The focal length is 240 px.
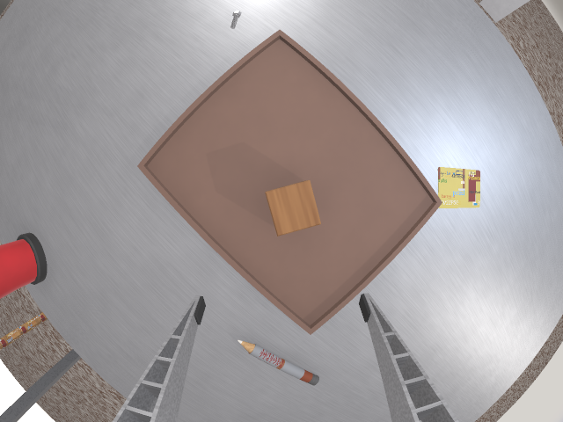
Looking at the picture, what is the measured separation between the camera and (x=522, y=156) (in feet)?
0.880

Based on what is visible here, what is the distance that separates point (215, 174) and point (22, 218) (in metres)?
0.392

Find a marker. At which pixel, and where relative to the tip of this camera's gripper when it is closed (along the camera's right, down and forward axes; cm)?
(280,363), offset (-0.2, 14.9, 15.2)

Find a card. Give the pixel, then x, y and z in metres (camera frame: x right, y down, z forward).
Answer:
[458, 187], at (0.240, -0.032, 0.270)

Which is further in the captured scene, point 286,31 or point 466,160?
point 466,160

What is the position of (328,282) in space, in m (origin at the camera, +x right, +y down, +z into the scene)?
(0.055, 0.084, 0.275)

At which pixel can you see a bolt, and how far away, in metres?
[235,18], 0.235 metres

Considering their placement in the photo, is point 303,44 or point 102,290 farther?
point 102,290

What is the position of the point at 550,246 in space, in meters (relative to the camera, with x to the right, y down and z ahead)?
(0.576, 0.076, 0.289)

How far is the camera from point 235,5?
0.783ft

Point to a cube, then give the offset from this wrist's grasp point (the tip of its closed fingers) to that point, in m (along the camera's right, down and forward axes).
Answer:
(293, 207), offset (0.010, -0.051, 0.100)

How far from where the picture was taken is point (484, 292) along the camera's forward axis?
29.0 cm

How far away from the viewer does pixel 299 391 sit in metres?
0.297

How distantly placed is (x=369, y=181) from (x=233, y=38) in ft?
0.787

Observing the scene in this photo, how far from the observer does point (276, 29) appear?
24.5cm

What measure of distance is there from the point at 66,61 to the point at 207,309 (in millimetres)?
454

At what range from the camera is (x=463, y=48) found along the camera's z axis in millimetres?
248

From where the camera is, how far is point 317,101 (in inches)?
9.97

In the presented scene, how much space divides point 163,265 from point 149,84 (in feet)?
0.749

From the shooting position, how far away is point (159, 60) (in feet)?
0.802

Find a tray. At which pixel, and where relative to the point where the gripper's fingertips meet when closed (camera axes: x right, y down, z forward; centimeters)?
[281, 144], offset (-0.1, -12.0, 13.6)
